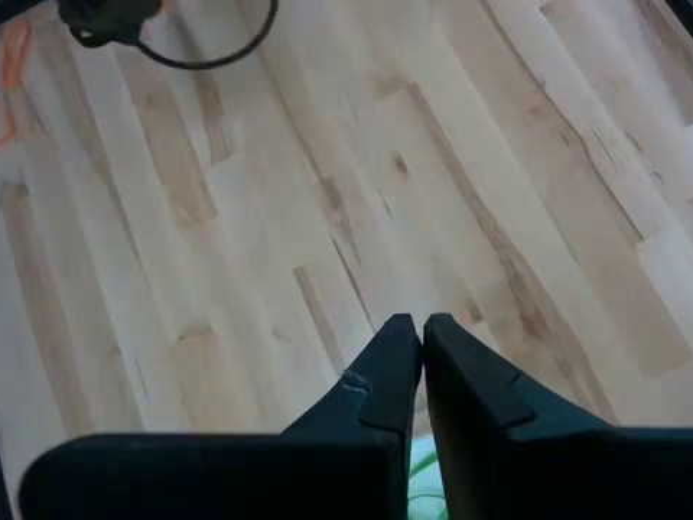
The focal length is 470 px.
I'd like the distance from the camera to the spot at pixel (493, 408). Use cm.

Looks like 6.3 cm.

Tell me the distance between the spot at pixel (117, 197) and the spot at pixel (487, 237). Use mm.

Close to 357 mm.

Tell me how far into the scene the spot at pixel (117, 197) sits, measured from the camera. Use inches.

Approximately 18.8 in.

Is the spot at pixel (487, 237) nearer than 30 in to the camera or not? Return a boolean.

true

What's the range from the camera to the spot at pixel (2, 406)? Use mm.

Maybe 462 mm.

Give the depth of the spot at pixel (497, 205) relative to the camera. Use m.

0.394 m or so.

